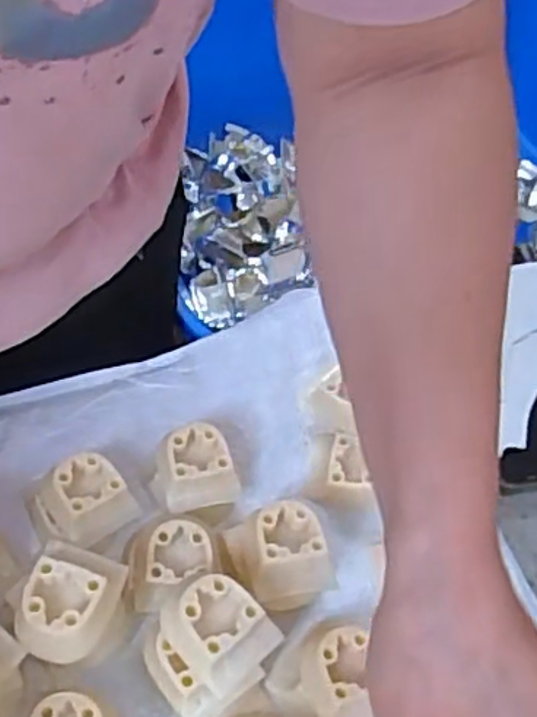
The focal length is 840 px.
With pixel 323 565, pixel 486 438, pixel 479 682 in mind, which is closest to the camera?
pixel 479 682

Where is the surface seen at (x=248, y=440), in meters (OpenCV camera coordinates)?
(-0.011, 0.044, 0.454)

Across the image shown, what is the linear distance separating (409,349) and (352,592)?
180 mm

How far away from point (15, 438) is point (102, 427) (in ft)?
0.153

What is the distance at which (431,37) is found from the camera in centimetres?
30.3

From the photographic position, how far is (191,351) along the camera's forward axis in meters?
0.484

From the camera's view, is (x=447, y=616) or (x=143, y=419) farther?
(x=143, y=419)

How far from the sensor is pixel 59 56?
0.246m

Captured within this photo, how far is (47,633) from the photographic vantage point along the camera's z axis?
33.2 centimetres

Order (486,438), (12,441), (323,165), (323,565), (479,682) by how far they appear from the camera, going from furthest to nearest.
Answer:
1. (12,441)
2. (323,565)
3. (323,165)
4. (486,438)
5. (479,682)

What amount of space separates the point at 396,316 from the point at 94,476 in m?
0.194

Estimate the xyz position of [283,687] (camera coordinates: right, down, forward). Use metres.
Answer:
(0.007, 0.149, 0.384)

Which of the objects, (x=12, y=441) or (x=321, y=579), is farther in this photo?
(x=12, y=441)

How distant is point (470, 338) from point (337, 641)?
159 mm

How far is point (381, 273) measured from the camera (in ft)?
0.968

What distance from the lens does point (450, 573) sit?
0.259 m

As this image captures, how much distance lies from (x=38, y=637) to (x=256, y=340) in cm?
21.0

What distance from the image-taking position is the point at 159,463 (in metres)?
0.424

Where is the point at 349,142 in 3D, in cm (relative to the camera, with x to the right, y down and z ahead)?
(2.9, -7.9, 31.1)

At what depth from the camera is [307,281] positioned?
2.073 feet

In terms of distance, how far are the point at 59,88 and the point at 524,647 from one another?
0.220 meters

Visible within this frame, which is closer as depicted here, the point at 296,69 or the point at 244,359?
the point at 296,69

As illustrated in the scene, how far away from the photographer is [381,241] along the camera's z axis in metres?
0.299
